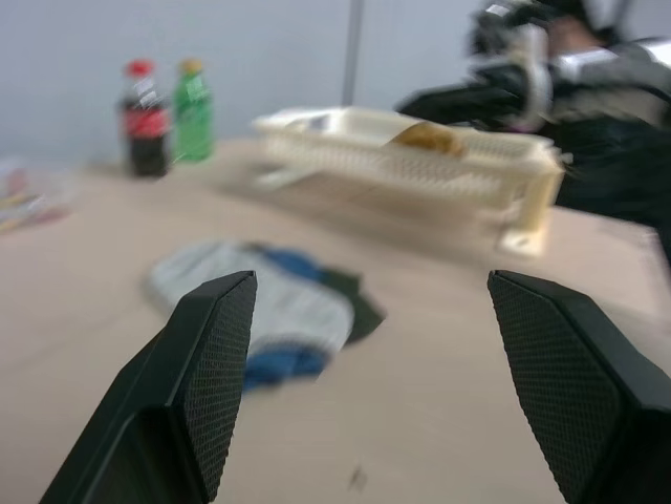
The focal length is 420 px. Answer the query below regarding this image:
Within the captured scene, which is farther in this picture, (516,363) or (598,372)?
(516,363)

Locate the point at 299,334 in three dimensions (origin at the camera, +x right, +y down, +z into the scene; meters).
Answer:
(-0.024, 0.050, 0.257)

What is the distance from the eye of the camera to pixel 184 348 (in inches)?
2.57

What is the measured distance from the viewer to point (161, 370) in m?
0.062

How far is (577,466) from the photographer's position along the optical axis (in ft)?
0.218

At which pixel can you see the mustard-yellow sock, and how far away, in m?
[428, 137], 0.433 m

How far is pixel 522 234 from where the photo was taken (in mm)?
517

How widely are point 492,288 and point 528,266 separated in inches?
14.79

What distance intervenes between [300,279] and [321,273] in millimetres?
23

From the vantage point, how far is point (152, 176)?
592mm

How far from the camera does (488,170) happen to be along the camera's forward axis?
41.9 centimetres

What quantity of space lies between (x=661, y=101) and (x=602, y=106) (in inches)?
1.65

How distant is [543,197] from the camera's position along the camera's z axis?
0.471 metres

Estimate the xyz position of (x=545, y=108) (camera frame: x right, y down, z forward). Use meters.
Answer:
(0.189, -0.133, 0.369)

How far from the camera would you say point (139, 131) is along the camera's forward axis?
1.789ft

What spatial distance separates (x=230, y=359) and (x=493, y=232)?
0.491 meters

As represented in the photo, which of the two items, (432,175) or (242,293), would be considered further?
(432,175)
